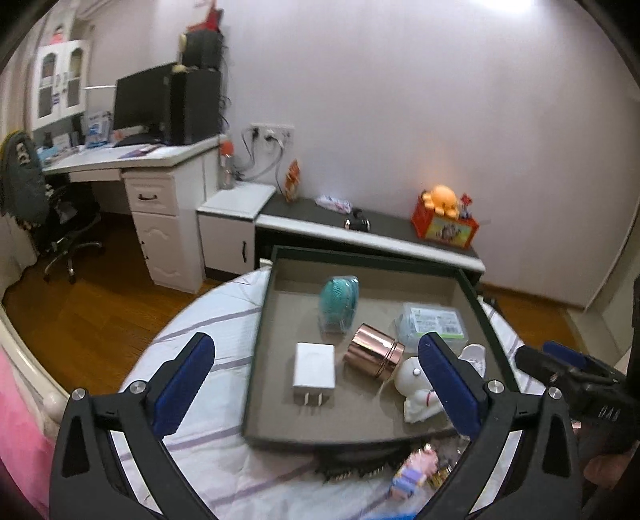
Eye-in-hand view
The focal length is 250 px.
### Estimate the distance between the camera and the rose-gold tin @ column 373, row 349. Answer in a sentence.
Looking through the camera, the rose-gold tin @ column 373, row 349 is about 22.1 centimetres away.

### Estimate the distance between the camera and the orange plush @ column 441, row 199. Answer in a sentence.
Looking through the camera, the orange plush @ column 441, row 199 is about 107.0 centimetres away.

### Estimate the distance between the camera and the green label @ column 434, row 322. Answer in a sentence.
Looking through the camera, the green label @ column 434, row 322 is about 27.3 centimetres away.

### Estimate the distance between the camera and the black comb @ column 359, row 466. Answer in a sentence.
Looking through the camera, the black comb @ column 359, row 466 is about 15.8 centimetres away.

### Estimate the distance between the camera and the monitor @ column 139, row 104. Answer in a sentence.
Looking through the camera, the monitor @ column 139, row 104 is about 92.9 centimetres away.

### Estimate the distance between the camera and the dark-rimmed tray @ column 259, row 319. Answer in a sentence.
Looking through the camera, the dark-rimmed tray @ column 259, row 319 is about 22.3 centimetres away.

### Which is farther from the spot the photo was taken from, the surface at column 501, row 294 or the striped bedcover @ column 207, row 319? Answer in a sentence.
Between the surface at column 501, row 294 and the striped bedcover @ column 207, row 319, the greater distance from the camera belongs to the surface at column 501, row 294.

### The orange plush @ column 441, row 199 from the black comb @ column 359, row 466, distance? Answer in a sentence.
The orange plush @ column 441, row 199 and the black comb @ column 359, row 466 sit about 119.2 centimetres from each other.

